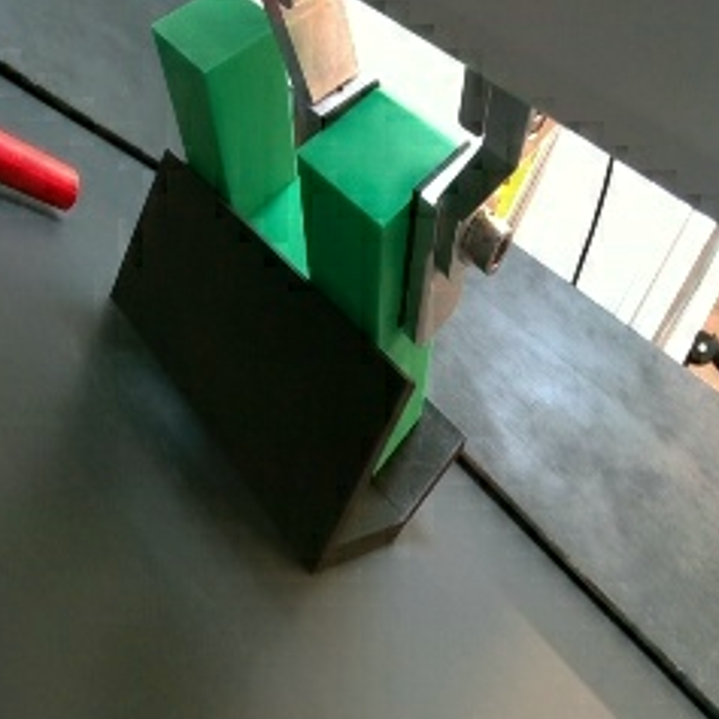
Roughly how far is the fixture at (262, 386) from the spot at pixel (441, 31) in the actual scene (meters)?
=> about 0.095 meters
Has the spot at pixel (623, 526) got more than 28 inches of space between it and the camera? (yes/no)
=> no
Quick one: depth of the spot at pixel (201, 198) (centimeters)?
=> about 16.5 centimeters
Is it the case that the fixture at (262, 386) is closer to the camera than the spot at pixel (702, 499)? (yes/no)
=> yes
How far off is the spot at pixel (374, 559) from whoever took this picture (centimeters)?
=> about 16.0 centimeters
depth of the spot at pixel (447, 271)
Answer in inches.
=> about 4.4 inches
